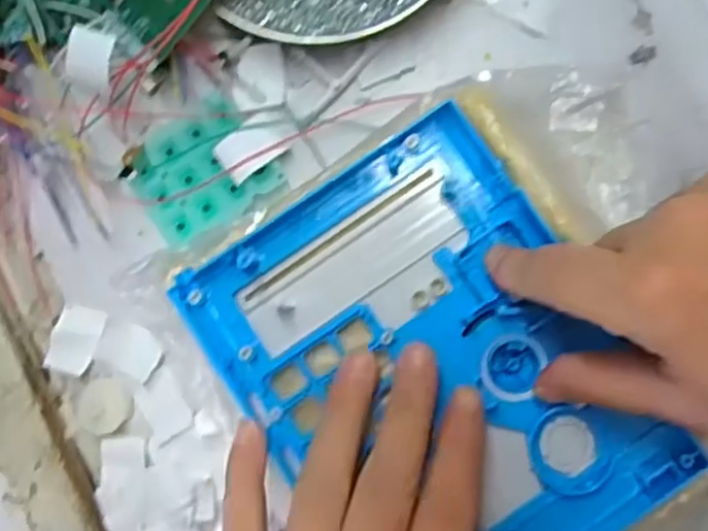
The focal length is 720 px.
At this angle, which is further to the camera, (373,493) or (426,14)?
(426,14)

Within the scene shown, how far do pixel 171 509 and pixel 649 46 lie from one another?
0.283m

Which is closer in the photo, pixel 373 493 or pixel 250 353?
pixel 373 493

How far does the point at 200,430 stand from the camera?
0.323 m

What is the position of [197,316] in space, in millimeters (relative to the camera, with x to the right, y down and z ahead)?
(-59, 18, 282)

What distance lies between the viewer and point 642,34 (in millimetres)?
302

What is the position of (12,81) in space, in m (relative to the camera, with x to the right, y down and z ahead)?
(-0.143, -0.078, 0.302)

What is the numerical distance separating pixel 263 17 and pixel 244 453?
17.8cm

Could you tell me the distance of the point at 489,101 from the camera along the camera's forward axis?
277 millimetres

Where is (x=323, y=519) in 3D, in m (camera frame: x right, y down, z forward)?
(-0.010, 0.083, 0.254)

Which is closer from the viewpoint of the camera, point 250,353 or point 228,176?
point 250,353

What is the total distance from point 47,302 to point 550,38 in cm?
25.1

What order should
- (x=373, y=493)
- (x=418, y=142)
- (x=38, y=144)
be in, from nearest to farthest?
1. (x=373, y=493)
2. (x=418, y=142)
3. (x=38, y=144)

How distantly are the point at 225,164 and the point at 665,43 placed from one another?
7.80 inches

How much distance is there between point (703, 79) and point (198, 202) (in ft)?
0.739

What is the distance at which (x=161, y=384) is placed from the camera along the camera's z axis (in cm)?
32.4

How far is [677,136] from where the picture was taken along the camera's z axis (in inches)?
11.82

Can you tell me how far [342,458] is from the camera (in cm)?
26.2

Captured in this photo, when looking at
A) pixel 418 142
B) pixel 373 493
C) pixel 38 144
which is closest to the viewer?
pixel 373 493

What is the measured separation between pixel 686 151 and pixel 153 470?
26.5 cm

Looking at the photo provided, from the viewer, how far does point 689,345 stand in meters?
0.200

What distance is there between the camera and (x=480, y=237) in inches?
11.13

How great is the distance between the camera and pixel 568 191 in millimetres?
302
